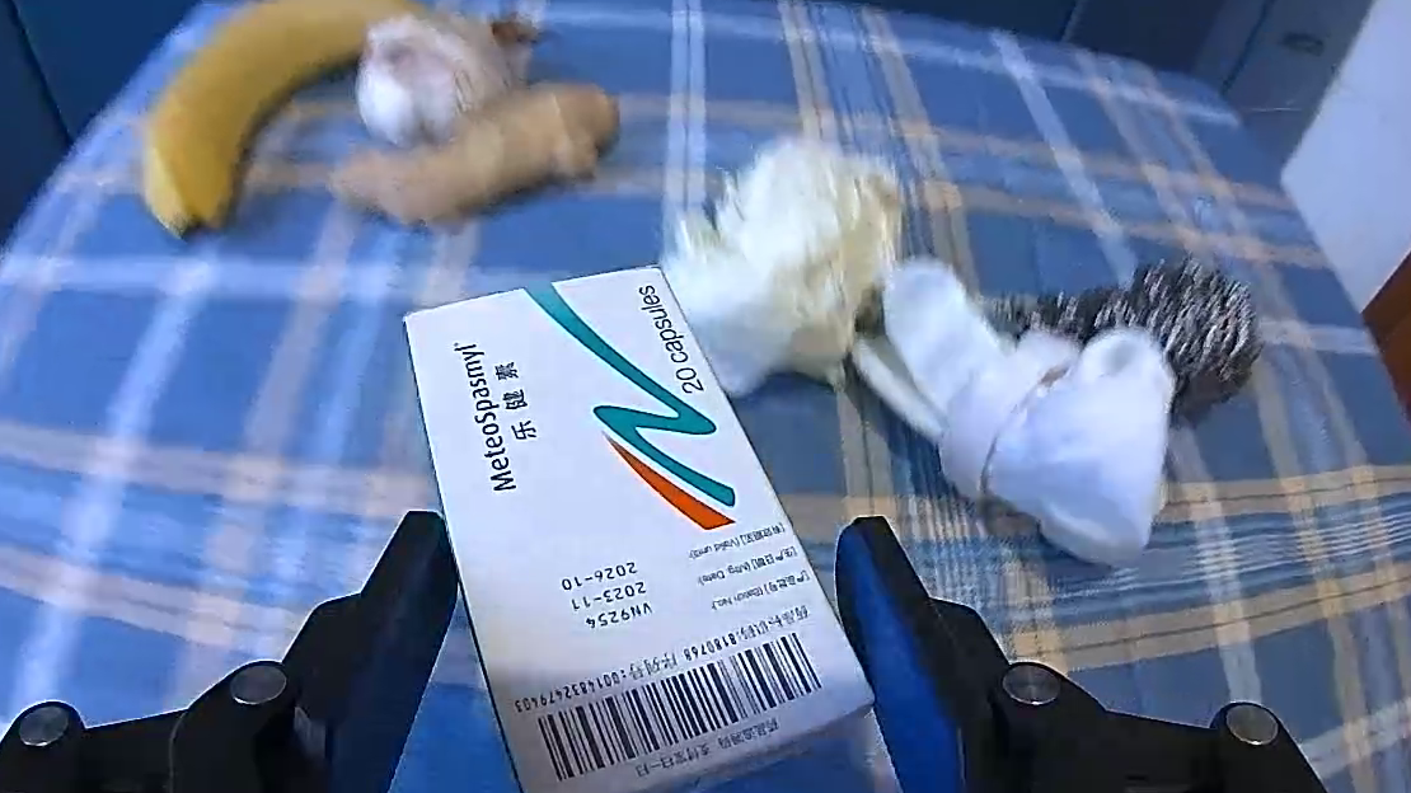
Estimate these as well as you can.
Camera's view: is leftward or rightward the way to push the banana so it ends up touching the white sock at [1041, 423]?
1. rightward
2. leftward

1

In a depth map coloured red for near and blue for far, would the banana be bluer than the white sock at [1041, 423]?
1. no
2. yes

2

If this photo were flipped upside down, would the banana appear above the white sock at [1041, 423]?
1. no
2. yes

1

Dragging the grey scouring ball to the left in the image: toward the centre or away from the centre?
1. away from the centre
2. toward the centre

2

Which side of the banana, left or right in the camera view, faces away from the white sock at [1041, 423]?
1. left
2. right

1

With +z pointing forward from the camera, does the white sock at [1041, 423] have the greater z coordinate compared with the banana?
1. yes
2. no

2

